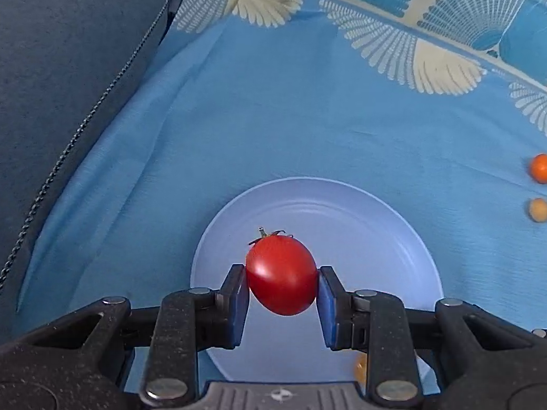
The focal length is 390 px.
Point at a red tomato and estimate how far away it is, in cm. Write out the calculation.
Position in the image: (282, 273)
Edges: (265, 307), (298, 241)
Apparent span = sqrt((298 - 265)^2 + (307 - 241)^2) = 74 px
Real span ≈ 2.6 cm
Depth = focal length * real span / apparent span = 390 * 2.6 / 74 = 13.7 cm
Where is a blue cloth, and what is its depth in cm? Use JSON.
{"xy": [238, 102], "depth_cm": 38.5}
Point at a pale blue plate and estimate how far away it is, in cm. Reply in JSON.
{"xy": [349, 231], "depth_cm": 32.0}
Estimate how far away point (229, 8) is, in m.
0.469
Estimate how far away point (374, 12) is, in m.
0.515
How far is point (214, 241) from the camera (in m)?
0.276
